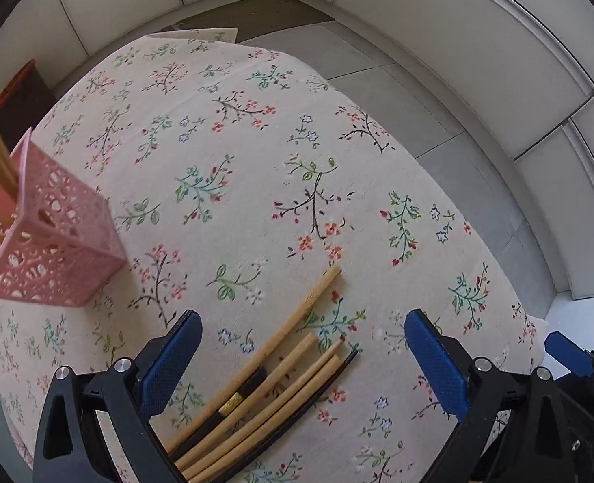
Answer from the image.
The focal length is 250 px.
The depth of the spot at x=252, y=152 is 178 millimeters.
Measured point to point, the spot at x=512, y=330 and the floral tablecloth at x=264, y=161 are 256 millimeters apart.
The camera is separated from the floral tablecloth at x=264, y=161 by 176 millimeters.
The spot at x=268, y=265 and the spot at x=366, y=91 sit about 584 millimeters from each other.
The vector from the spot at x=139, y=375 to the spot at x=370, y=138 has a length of 210 millimeters.
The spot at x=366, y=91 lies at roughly 540 millimeters from the camera.
